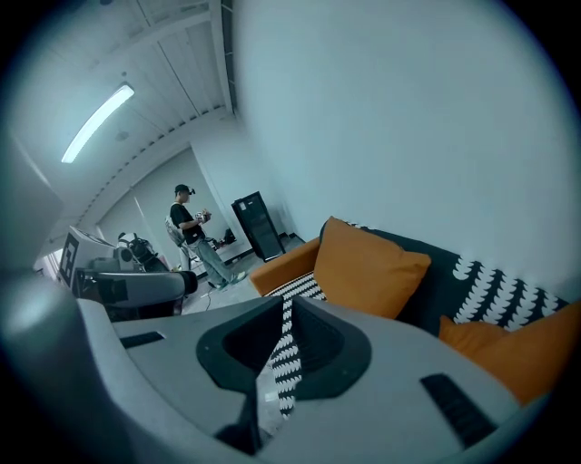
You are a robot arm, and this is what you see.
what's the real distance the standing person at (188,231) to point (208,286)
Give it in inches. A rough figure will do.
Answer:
about 43 inches
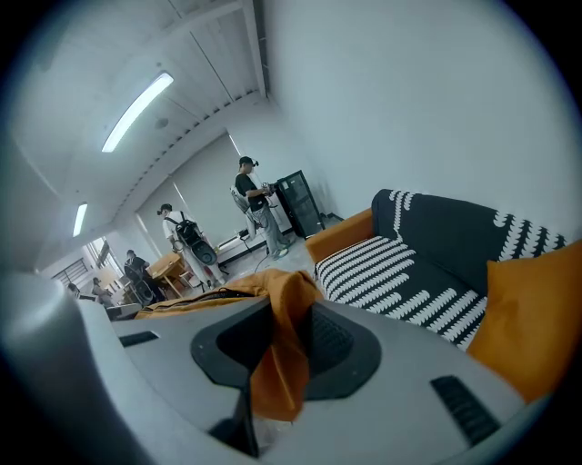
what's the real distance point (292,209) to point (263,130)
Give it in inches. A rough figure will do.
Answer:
about 65 inches
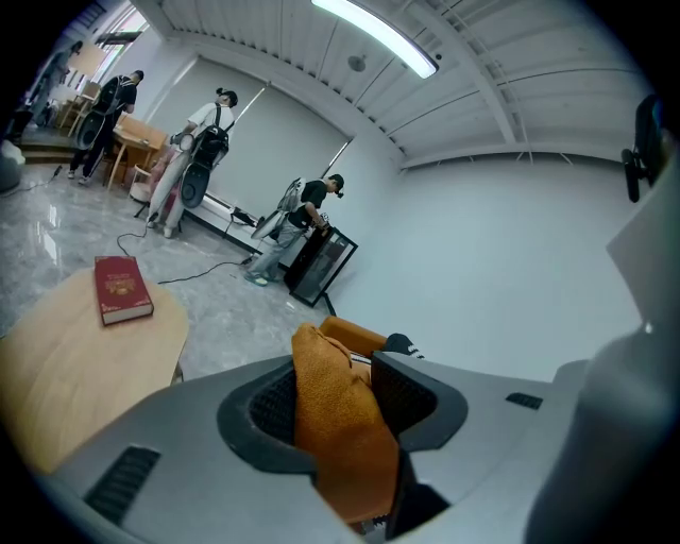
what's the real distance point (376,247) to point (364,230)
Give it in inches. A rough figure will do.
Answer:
about 24 inches
